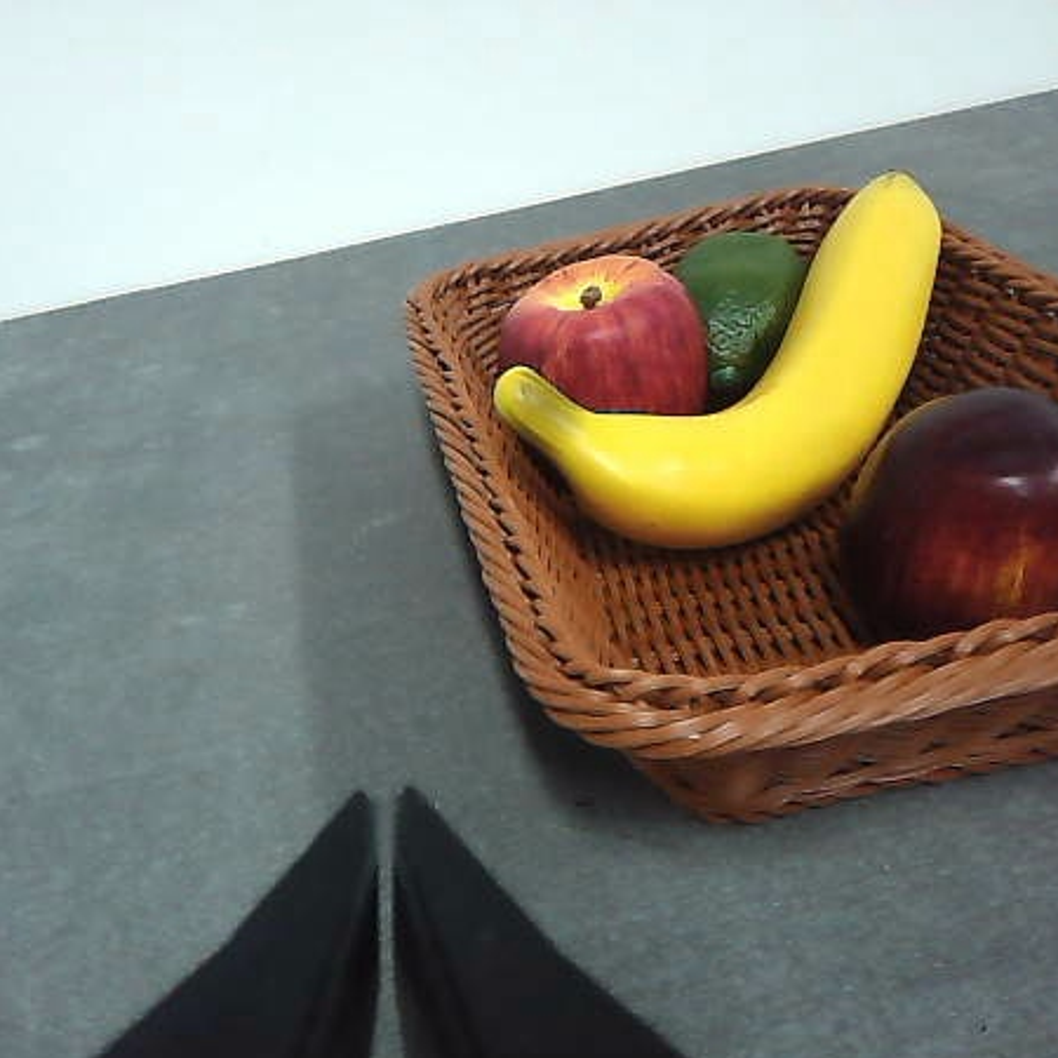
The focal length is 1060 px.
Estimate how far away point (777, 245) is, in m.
0.390
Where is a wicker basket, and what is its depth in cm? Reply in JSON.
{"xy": [685, 680], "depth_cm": 21.2}
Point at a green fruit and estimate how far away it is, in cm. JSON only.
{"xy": [741, 276], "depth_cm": 37.8}
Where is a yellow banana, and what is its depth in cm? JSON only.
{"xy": [715, 480], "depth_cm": 30.6}
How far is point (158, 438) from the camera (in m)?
0.509
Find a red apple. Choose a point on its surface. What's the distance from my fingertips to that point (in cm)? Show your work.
Where the fingertips would meet: at (395, 822), depth ≈ 12.3 cm
Red apple: at (607, 327), depth ≈ 33.5 cm
Ahead = object depth - fingertip depth = 33.5 - 12.3 = 21.2 cm
Right of the fingertips ≈ 6.8 cm
Down from the fingertips ≈ -10.4 cm
Distance = sqrt(ahead^2 + right^2 + down^2) = sqrt(21.2^2 + 6.8^2 + (-10.4)^2) = 24.6 cm
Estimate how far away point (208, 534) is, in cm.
42.4
